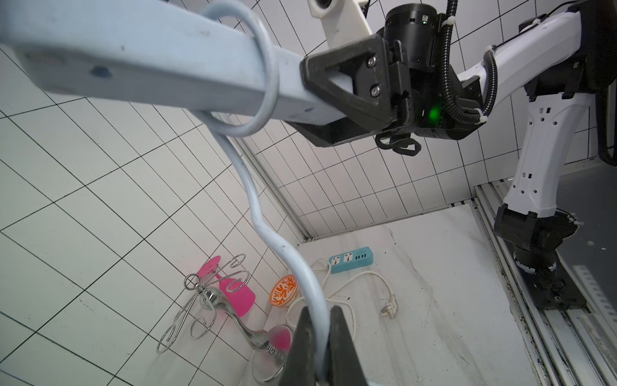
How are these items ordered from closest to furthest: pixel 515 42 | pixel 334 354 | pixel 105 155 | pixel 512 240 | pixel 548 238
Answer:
pixel 334 354, pixel 515 42, pixel 548 238, pixel 512 240, pixel 105 155

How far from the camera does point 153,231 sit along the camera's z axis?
1.798 feet

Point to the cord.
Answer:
(263, 227)

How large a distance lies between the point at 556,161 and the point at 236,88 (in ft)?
1.664

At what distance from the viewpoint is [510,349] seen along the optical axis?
38.7cm

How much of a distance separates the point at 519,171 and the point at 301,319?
0.506 m

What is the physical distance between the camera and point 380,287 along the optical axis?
61.2 centimetres

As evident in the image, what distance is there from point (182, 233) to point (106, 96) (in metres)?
0.602

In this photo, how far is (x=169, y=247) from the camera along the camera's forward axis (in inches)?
22.43

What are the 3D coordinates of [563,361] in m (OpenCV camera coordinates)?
(0.392, 0.253, 0.347)

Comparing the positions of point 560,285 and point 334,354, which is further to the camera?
point 560,285

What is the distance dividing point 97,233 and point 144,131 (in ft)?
0.868

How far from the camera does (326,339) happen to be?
0.076 m

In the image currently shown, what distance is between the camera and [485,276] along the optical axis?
1.633 feet

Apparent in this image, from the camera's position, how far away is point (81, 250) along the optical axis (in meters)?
0.443

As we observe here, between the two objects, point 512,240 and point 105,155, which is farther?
point 105,155

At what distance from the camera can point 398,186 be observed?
0.775 meters

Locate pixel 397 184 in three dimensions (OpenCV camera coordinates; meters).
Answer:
(0.279, -0.031, 0.771)

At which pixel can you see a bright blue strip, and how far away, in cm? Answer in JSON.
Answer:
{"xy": [350, 260], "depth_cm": 70.1}
